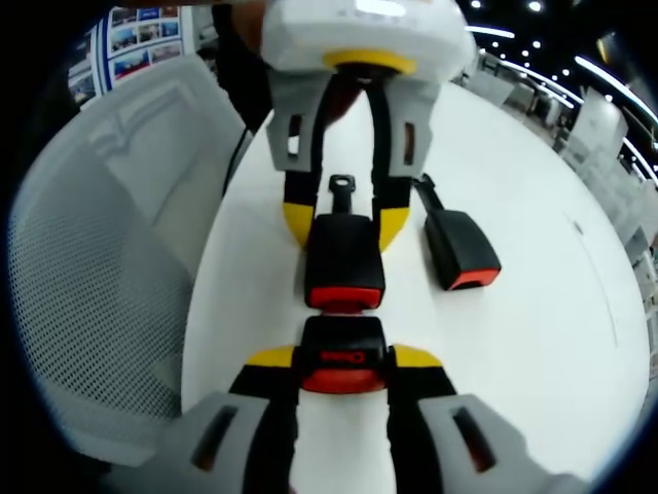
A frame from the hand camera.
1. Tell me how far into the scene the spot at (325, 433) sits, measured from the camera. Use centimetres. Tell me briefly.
The range from the camera to the spot at (325, 433) is 9.9 cm.
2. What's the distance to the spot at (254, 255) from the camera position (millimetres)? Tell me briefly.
From the lens, the spot at (254, 255) is about 173 mm away.
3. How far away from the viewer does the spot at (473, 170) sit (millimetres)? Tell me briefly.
Measured from the camera, the spot at (473, 170) is 275 mm away.
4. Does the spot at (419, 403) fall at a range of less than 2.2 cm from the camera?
nope
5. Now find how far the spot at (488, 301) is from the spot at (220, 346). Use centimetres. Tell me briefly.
The estimated distance from the spot at (488, 301) to the spot at (220, 346) is 21.7 cm.
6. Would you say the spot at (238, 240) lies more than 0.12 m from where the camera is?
yep
